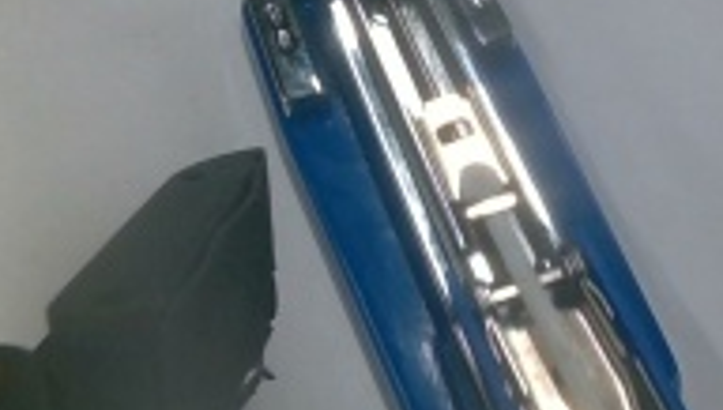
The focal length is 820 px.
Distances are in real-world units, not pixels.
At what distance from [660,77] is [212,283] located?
0.142 m

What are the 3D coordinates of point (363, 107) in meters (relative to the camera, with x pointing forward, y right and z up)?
(0.166, 0.001, 0.020)

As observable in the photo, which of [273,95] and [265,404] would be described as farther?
[273,95]

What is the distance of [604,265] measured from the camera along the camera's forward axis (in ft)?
0.430

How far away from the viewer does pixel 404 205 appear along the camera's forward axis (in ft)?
0.505

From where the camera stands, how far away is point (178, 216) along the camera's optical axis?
8.4 cm

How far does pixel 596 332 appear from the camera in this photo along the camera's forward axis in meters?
0.124

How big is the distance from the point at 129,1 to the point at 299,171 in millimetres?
77

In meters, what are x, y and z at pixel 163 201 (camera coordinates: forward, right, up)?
(0.087, -0.020, 0.001)

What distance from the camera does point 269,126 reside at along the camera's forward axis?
19.0 cm

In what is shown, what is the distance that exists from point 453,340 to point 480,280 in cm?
1.5

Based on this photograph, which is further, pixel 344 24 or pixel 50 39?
pixel 50 39

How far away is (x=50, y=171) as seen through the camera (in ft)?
0.623

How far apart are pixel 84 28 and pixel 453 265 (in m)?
0.123

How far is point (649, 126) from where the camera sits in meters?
0.180

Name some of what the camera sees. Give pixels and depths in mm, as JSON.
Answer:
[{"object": "stapler", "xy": [544, 336], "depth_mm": 125}]

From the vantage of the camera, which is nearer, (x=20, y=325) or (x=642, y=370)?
(x=642, y=370)

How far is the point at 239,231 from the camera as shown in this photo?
3.36 inches
